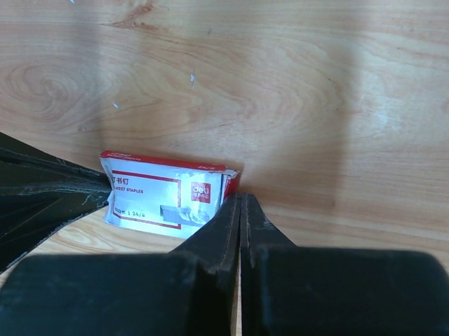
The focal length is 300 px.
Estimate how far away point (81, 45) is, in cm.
15.2
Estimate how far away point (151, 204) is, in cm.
15.2
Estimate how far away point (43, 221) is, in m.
0.135
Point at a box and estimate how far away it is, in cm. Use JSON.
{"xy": [170, 192], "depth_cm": 14.8}
